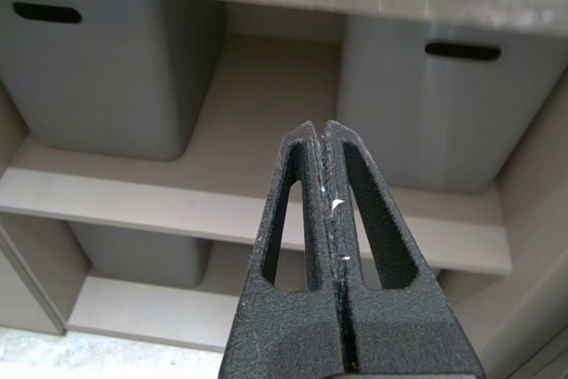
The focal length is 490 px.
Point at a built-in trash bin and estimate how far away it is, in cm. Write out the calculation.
Location: (446, 87)
Edge pixels: (339, 96), (532, 118)
Size in pixels = √((532 - 339)² + (118 - 96)²) = 194 px
Real size ≈ 22.6 cm
Depth = focal length × real size / size in pixels = 490 × 22.6 / 194 = 57.1 cm
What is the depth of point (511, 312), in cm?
64.4
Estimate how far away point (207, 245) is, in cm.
99.6
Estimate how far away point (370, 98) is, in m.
0.581
